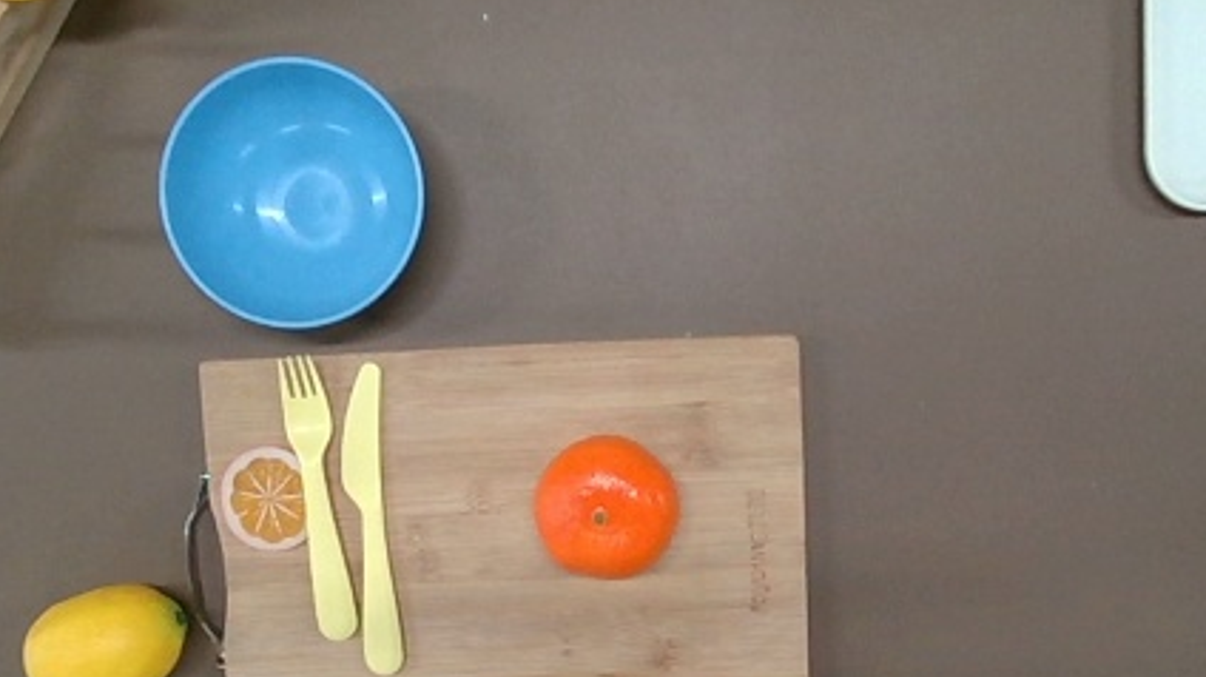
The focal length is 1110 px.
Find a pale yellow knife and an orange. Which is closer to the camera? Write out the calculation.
Pale yellow knife: at (382, 644), depth ≈ 61.4 cm
Orange: at (604, 502), depth ≈ 55.3 cm
Comparison: 55.3 < 61.4
Closer: orange
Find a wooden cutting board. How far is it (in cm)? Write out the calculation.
Location: (541, 664)
Endpoints: (225, 566), (802, 546)
Size in pixels = √((802 − 225)² + (566 − 546)²) = 577 px
Real size ≈ 32.1 cm
Distance = focal length × real size ÷ size in pixels = 1110 × 32.1 ÷ 577 = 61.8 cm
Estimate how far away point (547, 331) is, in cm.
61.1
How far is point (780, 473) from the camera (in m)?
0.602
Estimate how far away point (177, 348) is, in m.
0.617
